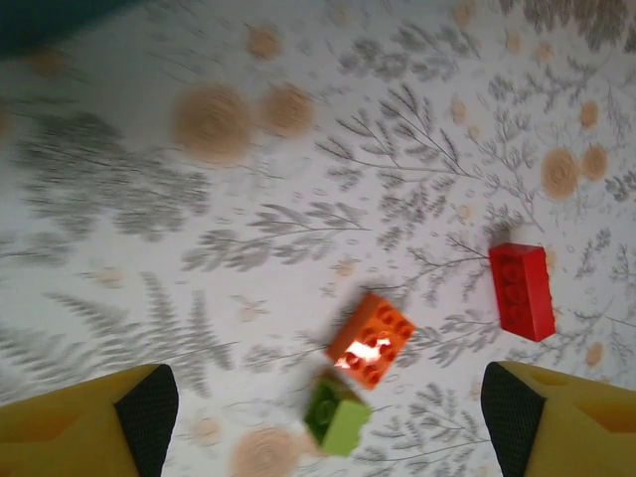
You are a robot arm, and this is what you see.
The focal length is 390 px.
Input: In the end effector frame, what up/down move lines me up with the green brick at (336, 416) in millimeters?
Output: down: 107
Input: How far are the tips of the gripper jaws from the separate orange lego at (374, 335) in millimeters? Digits only.
Output: 135
Input: What forward distance along the tool axis separates the fingertips from the red lego at (520, 270) in millimeters? Digits only.
Output: 154
Input: Tell me which way, left or right, the TCP should go for the red lego at (520, 270).
Output: right
Input: Compute the lateral displacement of the green brick at (336, 416) from the center of the fingertips. Give it in millimeters.
Output: right: 6
